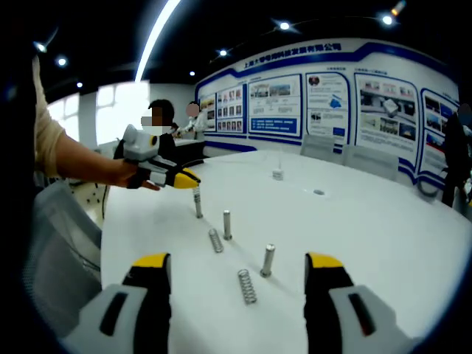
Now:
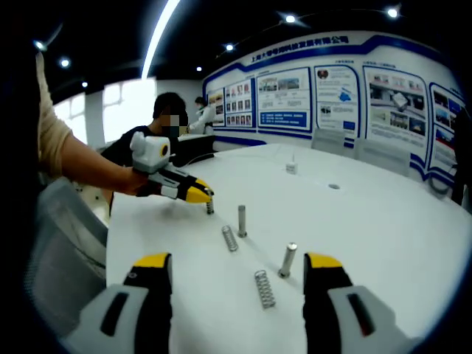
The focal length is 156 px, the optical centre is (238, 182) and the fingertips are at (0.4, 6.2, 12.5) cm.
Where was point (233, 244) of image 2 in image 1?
[219, 246]
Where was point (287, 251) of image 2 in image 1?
[266, 252]
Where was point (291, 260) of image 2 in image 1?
[271, 260]
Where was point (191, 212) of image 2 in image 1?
[181, 215]
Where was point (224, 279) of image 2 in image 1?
[210, 277]
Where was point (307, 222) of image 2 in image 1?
[290, 226]
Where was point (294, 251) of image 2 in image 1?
[273, 252]
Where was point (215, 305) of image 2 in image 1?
[202, 301]
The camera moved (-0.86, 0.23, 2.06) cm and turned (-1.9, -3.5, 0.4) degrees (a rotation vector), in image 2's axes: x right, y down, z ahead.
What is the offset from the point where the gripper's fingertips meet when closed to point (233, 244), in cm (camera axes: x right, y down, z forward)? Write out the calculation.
Same point in image 1: (219, 246)
Lens distortion: small
Corrected for the turn = (219, 246) rotated by (1.9, 3.5, -0.4) degrees = (229, 240)
Parallax in x = 229 - 233 = -4 px, too small to triangulate
Depth by eye: about 22.9 cm
Right of the camera: about -0.7 cm
Down from the camera: about 9.7 cm
Offset = (right, down, depth) - fingertips = (-0.7, 9.7, 22.9) - (0.4, 6.2, 12.5) = (-1.1, 3.5, 10.4) cm
Is that point where the fingertips would close? no
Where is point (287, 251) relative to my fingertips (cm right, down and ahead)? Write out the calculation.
Same point in image 1: (266, 252)
Lens distortion: too large to triangulate
Depth by eye: about 15.6 cm
Right of the camera: about 5.5 cm
Down from the camera: about 7.8 cm
Offset = (right, down, depth) - fingertips = (5.5, 7.8, 15.6) - (0.4, 6.2, 12.5) = (5.1, 1.6, 3.1) cm
Is that point where the fingertips would close? no
